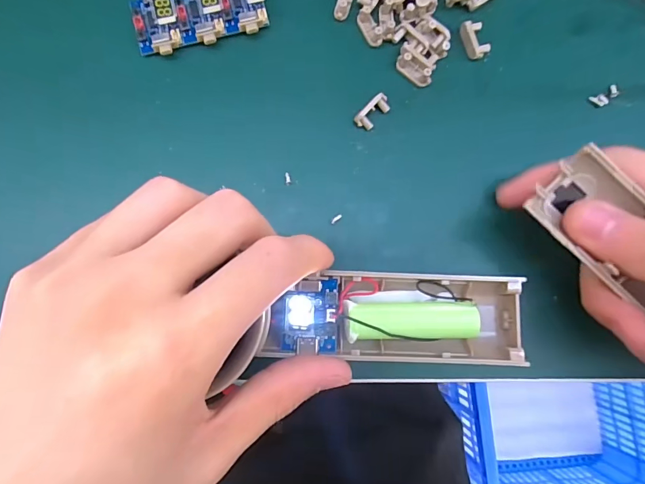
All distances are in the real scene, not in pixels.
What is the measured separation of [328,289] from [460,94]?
123 mm

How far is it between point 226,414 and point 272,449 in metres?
0.215

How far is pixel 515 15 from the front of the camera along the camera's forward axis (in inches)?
8.36

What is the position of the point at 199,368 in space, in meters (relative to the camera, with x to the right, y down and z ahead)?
(-0.034, 0.035, 0.106)

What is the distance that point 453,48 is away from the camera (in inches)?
8.16

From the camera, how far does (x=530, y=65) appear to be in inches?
8.31

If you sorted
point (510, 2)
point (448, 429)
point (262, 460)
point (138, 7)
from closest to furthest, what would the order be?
1. point (138, 7)
2. point (510, 2)
3. point (262, 460)
4. point (448, 429)

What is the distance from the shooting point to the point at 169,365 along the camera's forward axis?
0.325 ft

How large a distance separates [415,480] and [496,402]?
2.403ft

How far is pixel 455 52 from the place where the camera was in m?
0.207

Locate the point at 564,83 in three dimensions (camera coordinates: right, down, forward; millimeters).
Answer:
(120, -80, 212)

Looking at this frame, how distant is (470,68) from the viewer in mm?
208

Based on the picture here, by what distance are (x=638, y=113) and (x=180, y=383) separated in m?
0.246

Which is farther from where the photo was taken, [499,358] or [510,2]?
[510,2]

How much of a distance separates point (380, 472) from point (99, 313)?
0.294 meters

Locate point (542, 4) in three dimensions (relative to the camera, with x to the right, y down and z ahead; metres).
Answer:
(0.111, -0.121, 0.214)

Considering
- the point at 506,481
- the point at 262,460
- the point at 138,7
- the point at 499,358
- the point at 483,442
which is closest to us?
the point at 499,358

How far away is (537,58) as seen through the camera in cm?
21.2

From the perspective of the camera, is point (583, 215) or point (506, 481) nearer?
point (583, 215)

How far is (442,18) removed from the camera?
211 millimetres

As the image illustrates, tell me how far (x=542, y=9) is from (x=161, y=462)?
0.860 ft

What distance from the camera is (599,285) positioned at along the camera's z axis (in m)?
0.177

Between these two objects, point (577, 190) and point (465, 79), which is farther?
point (465, 79)
